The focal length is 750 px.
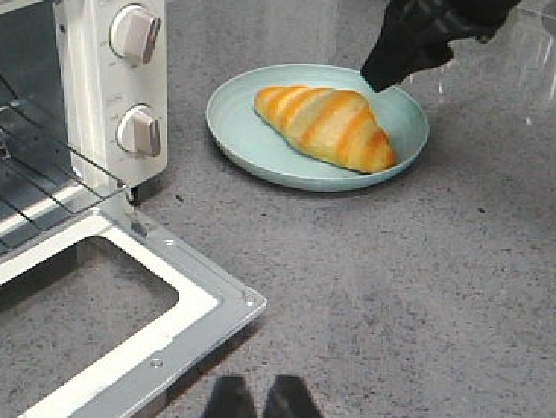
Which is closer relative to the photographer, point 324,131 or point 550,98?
point 324,131

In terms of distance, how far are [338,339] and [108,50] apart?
0.778 ft

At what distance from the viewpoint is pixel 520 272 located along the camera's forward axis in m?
0.559

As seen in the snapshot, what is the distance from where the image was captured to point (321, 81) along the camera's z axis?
2.418 feet

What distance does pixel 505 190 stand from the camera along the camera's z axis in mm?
639

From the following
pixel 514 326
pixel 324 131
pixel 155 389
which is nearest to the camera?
pixel 155 389

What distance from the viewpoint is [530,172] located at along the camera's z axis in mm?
664

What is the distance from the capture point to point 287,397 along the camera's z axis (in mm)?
102

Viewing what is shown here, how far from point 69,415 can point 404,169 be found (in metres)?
0.357

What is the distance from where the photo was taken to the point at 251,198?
1.983 feet

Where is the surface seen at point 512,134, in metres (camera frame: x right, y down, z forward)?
(0.220, -0.070, 0.711)

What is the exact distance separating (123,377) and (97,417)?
0.093 ft

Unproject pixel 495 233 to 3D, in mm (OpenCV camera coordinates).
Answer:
(171, 19, 592)

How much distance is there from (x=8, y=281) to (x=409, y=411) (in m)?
0.277

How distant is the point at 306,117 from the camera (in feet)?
2.134

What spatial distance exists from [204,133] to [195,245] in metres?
0.155

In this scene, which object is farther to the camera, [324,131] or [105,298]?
[324,131]

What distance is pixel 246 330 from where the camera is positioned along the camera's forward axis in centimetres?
49.2

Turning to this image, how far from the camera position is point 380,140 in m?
0.633

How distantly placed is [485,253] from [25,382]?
34.1 centimetres

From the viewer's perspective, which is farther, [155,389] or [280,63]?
[280,63]

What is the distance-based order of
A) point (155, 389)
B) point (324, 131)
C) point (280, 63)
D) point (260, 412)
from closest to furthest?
1. point (260, 412)
2. point (155, 389)
3. point (324, 131)
4. point (280, 63)

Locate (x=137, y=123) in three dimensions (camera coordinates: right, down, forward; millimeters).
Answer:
(-97, -59, 514)
